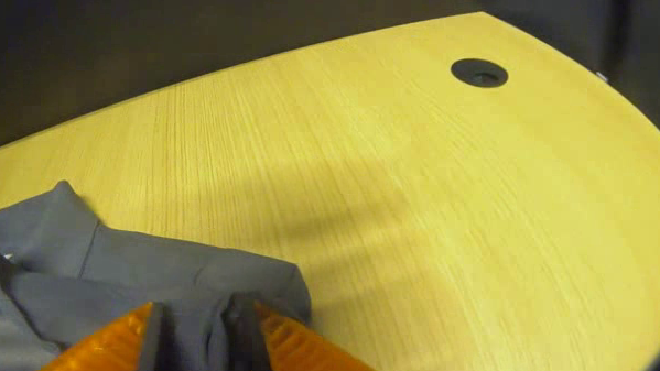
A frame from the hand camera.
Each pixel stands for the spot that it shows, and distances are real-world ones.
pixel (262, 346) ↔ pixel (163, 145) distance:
20.7cm
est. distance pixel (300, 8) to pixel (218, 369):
32.2cm
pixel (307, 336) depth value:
11.5cm
